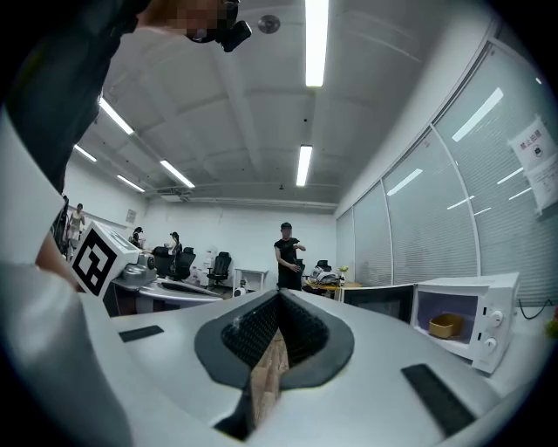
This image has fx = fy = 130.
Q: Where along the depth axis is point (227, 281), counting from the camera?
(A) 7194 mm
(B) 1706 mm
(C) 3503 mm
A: (C) 3503 mm
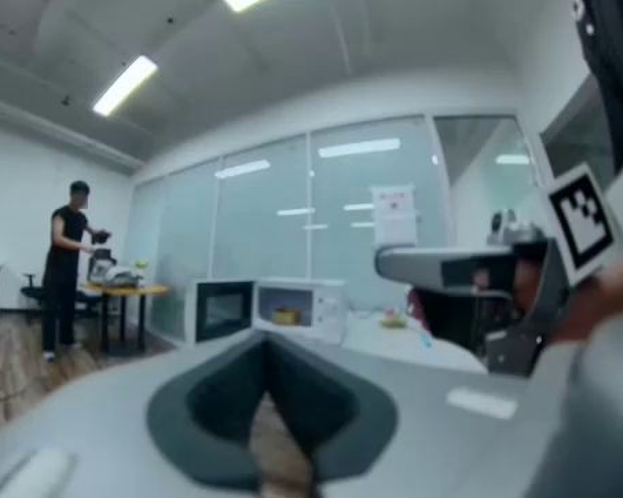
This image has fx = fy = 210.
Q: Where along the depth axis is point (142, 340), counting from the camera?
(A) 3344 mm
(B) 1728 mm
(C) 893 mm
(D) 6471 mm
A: (B) 1728 mm
